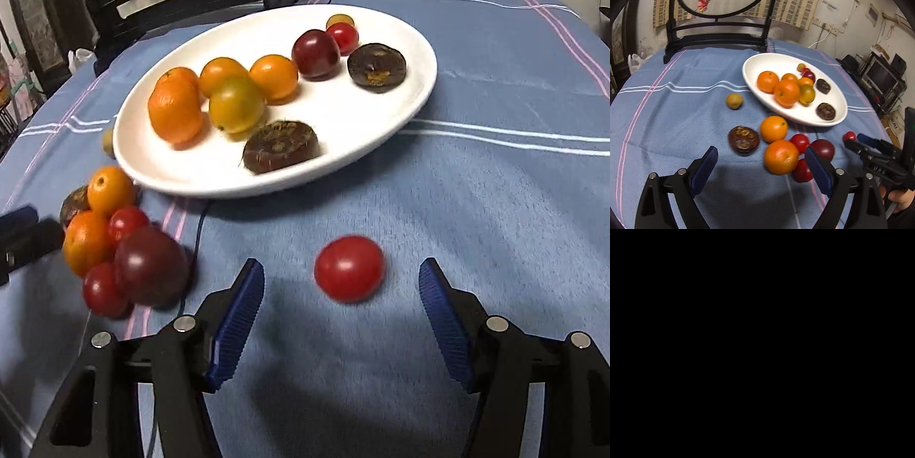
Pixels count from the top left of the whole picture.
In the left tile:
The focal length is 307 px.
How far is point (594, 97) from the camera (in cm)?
19.3
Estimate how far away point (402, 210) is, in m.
0.157
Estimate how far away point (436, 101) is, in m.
0.213
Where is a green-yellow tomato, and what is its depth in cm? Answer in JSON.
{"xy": [236, 104], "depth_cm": 17.7}
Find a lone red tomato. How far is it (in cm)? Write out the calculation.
Pixel: (350, 269)
Edge pixels: (325, 294), (376, 243)
Apparent size = √((376 - 325)² + (294 - 243)²) = 72 px
True size ≈ 3.0 cm
Depth = focal length · true size / apparent size = 307 · 3.0 / 72 = 12.8 cm
